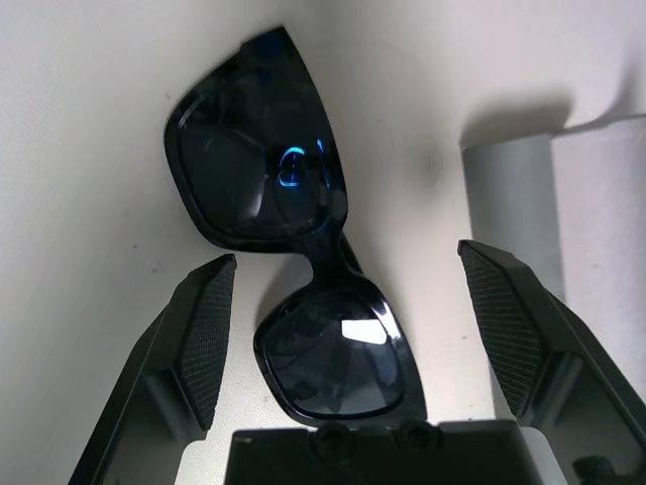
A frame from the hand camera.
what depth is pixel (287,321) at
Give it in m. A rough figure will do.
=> 0.14 m
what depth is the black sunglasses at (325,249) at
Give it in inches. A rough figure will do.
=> 5 in
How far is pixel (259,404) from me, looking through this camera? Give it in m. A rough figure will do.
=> 0.15 m
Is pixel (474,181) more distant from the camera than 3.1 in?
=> Yes
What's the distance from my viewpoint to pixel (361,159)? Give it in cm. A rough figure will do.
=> 14 cm
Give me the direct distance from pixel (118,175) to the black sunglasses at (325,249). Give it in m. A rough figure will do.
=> 0.07 m
